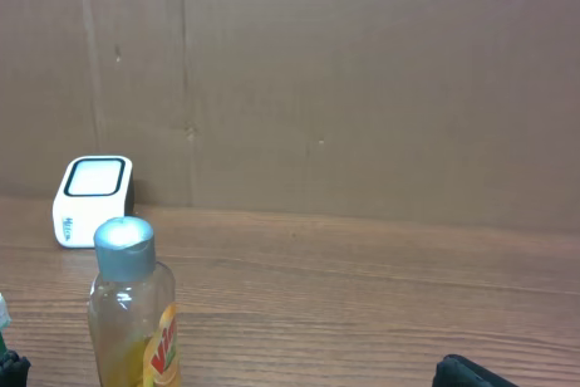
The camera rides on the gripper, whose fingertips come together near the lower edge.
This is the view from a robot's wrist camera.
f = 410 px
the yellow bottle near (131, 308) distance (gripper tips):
134 mm
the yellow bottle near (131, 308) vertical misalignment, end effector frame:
down by 59 mm
